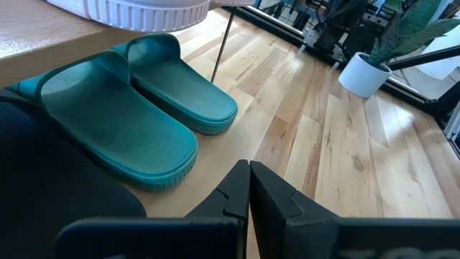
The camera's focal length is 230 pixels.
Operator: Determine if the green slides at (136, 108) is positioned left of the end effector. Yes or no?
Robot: Yes
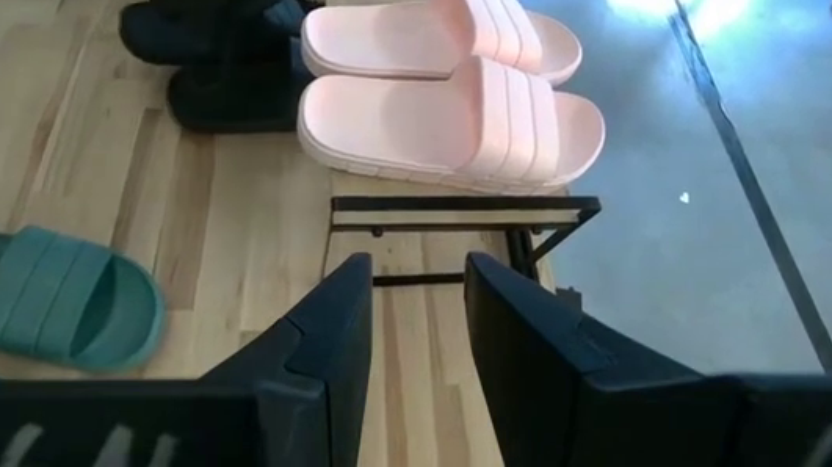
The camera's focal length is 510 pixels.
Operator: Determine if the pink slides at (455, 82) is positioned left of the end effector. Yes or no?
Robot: No
